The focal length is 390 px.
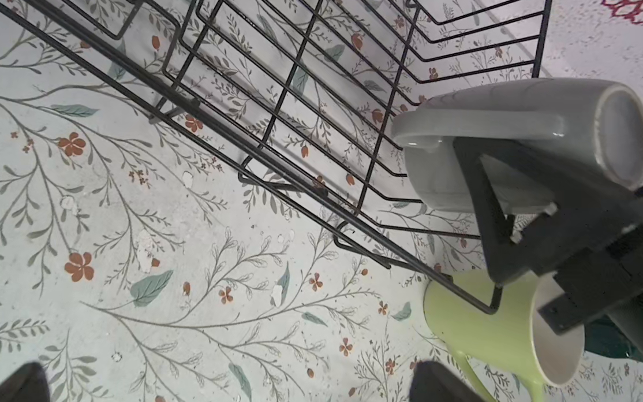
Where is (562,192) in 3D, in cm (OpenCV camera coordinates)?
(10.5, -0.5, 20.6)

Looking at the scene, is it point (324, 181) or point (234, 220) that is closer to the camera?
point (234, 220)

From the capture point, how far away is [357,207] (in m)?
0.385

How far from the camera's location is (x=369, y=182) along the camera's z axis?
0.396m

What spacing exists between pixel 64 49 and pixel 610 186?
307 millimetres

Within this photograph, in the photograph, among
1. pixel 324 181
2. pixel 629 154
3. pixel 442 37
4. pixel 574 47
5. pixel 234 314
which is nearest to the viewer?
pixel 629 154

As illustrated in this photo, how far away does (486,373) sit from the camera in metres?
0.497

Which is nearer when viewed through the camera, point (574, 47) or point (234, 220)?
point (234, 220)

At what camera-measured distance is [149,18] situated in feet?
0.868

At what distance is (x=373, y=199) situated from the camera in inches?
15.87

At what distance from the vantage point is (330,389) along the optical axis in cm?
35.7

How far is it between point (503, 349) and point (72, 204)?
1.163ft

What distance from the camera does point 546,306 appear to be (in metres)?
0.222

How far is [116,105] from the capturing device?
0.248 metres

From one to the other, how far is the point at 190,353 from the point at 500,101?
0.826 ft

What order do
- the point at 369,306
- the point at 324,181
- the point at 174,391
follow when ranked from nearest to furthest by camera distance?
the point at 174,391
the point at 324,181
the point at 369,306

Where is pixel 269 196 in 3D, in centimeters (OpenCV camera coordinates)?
(-4.7, -0.4, 32.6)

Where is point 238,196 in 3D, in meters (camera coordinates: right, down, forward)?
(-0.070, -0.004, 0.307)

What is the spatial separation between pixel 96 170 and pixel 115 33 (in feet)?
0.312

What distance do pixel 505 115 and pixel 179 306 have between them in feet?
0.767

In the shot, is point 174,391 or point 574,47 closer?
point 174,391

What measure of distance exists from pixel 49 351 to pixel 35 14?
0.672 feet

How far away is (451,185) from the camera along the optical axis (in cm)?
27.7
